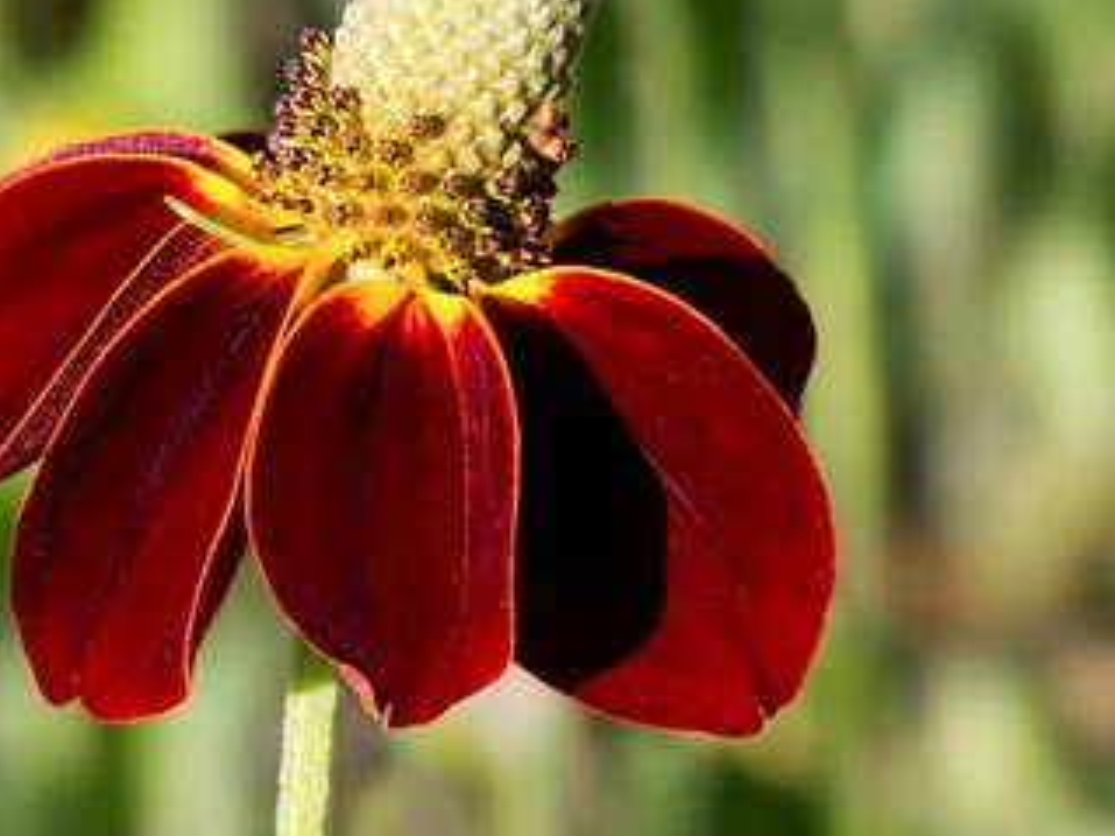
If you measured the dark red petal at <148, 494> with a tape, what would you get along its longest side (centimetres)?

1.7 cm

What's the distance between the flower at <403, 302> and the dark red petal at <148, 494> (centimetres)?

1.4 cm

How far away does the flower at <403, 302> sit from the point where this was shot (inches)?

7.0 in

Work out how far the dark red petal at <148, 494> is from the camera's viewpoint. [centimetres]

17.0 cm

